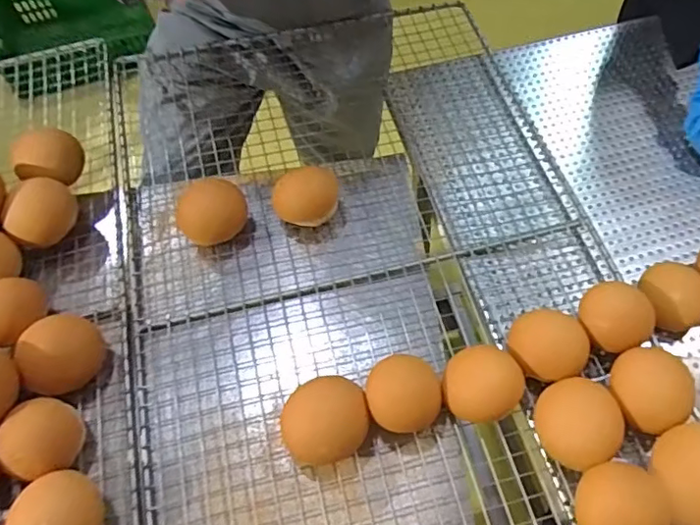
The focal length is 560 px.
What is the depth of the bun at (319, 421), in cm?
54.4
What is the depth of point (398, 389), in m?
0.54
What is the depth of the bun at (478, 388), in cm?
55.4
